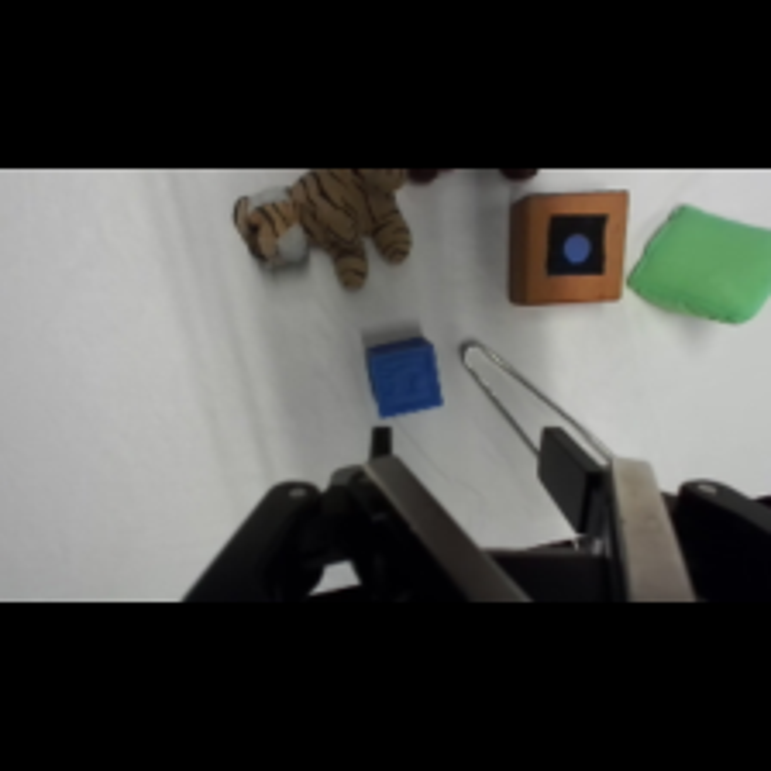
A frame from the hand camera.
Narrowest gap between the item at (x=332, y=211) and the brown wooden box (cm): 8.7
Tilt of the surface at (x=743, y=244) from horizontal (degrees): 36
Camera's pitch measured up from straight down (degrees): 13
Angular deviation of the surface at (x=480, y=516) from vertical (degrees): 90
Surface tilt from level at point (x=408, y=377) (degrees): 2
